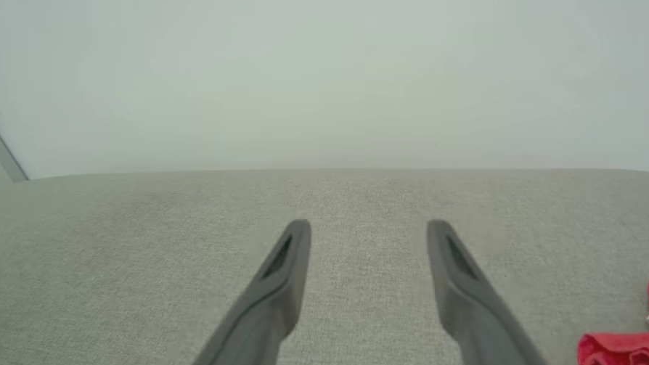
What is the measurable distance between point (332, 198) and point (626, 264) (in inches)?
11.66

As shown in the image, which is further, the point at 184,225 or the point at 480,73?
the point at 480,73

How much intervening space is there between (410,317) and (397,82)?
1.422 ft

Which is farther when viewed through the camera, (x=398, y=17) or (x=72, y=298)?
(x=398, y=17)

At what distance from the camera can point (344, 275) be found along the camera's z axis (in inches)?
11.87

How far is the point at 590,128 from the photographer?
0.542 m

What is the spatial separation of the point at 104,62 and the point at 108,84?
0.041 metres

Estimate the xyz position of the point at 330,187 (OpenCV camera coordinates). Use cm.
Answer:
(0.9, 0.6, 45.4)

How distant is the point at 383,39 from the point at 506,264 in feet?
1.347

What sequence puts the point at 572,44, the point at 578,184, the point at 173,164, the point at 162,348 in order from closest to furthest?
the point at 162,348 → the point at 578,184 → the point at 572,44 → the point at 173,164

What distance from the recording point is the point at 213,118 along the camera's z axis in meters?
0.710

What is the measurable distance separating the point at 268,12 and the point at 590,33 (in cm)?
48.7

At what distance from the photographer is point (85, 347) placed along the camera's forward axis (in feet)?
0.918

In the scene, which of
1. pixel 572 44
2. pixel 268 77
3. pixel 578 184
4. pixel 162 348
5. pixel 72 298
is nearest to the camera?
pixel 162 348

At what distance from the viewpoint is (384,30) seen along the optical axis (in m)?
0.560

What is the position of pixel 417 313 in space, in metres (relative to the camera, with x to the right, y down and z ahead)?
(0.070, 0.098, 0.256)

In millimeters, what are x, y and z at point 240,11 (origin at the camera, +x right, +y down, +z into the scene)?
(-132, -272, 605)

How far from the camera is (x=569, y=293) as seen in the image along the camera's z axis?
0.250m

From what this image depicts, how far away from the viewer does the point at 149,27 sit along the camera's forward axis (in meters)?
0.657

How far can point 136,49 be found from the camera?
682mm

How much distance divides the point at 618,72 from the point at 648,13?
8.3 cm

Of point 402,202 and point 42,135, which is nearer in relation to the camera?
point 402,202

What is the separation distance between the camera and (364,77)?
1.971 feet
